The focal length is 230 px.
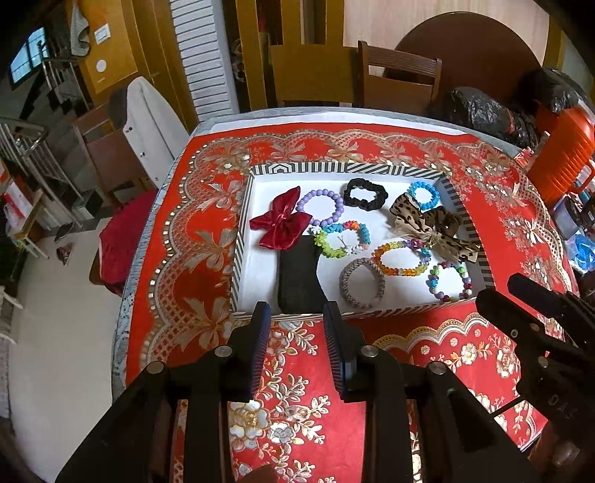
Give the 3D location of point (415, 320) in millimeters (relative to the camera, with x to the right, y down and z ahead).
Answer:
(141, 85, 237)

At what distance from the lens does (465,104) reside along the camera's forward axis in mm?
558

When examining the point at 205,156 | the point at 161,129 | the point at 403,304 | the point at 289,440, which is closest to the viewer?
the point at 289,440

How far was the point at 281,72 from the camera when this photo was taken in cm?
73.5

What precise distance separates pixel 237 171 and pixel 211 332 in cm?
27.4

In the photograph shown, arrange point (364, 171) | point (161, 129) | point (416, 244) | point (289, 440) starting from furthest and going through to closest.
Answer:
point (161, 129) → point (364, 171) → point (416, 244) → point (289, 440)

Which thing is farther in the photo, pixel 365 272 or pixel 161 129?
pixel 161 129

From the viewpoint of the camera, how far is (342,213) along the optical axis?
1.049ft

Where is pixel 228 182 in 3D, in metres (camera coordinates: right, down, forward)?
(-0.119, -0.114, 0.367)

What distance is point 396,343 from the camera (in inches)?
8.86

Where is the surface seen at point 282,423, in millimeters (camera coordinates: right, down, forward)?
(-16, 179, 185)

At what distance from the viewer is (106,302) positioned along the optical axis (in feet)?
2.99

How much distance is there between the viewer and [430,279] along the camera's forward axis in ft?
0.86

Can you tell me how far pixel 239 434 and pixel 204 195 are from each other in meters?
0.35

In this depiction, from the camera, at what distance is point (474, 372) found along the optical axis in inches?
7.57

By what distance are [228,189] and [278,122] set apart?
0.24 metres

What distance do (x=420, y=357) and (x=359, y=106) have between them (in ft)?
3.08

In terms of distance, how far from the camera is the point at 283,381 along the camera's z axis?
8.28 inches

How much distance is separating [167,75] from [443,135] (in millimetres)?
1093

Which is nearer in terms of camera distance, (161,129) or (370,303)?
(370,303)

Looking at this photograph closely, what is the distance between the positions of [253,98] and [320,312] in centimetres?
103.8

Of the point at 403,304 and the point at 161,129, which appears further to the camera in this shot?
the point at 161,129

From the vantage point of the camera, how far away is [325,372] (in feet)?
0.70
